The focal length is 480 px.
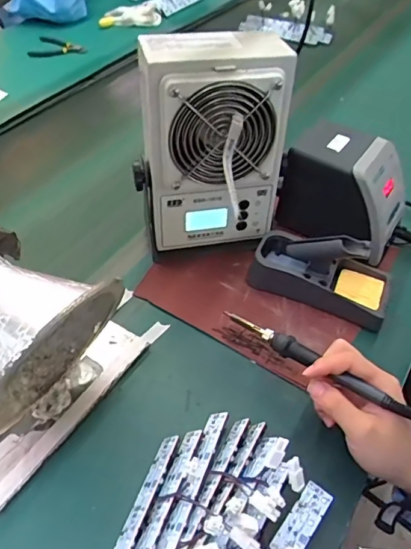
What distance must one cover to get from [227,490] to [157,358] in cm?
16.3

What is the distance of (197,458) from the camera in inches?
17.28

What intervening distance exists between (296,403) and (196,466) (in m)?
0.124

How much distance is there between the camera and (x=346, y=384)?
42.7cm

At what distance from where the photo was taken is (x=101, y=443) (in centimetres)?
47.2

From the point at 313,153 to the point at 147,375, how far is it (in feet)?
1.087

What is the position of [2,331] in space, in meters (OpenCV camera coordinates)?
(-0.144, 0.040, 0.344)

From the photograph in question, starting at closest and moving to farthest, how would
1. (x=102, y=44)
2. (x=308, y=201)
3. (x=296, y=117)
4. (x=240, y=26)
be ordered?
(x=308, y=201)
(x=296, y=117)
(x=102, y=44)
(x=240, y=26)

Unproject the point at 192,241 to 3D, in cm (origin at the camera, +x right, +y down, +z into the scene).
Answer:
(-1.6, -4.1, 61.7)

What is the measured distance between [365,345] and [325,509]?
0.203 m

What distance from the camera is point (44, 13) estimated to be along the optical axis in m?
1.220

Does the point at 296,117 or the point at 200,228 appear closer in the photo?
the point at 200,228

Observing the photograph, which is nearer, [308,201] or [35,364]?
[35,364]

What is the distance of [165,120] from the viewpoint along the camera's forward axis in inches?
19.32

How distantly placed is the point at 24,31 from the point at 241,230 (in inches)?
34.51

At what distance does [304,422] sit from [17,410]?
27.3 centimetres

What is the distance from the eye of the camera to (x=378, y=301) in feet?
1.837

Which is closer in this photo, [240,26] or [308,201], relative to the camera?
[308,201]

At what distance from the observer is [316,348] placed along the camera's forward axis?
0.551 m

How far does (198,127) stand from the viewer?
0.503 meters

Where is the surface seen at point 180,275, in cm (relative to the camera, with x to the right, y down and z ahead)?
(-3.2, 0.2, 61.5)

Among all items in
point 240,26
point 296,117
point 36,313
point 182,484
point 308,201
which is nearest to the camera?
point 36,313

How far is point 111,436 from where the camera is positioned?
47.7 centimetres
